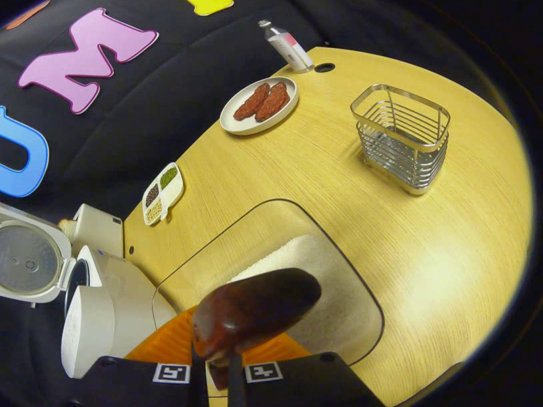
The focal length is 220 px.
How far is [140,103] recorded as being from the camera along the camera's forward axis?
1.524ft

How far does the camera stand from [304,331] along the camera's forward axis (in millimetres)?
189

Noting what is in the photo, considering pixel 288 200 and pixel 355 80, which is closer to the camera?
pixel 288 200

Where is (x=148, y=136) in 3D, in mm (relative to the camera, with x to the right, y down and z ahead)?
(-355, -238, 539)

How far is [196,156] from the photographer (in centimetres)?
50.3

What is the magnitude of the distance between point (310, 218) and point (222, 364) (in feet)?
0.708

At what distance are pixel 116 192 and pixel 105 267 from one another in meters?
0.445

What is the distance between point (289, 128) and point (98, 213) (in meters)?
0.590

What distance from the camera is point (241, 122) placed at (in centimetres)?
46.0

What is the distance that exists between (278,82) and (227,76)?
238mm

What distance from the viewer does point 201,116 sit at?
0.597 meters

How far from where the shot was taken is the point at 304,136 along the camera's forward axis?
0.350 meters

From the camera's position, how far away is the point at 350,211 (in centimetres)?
25.3

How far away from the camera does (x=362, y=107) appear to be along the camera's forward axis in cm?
30.9

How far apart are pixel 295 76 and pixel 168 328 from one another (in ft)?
1.908

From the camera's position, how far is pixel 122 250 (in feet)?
1.588

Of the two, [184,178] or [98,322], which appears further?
[184,178]

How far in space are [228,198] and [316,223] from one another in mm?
176

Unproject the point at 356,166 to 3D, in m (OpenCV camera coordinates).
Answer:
(0.120, -0.056, 0.274)

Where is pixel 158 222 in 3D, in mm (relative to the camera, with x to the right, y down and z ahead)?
(-273, 51, 464)

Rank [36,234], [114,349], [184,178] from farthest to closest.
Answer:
[184,178], [36,234], [114,349]

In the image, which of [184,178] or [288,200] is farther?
[184,178]

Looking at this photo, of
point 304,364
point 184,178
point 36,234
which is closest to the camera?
point 304,364
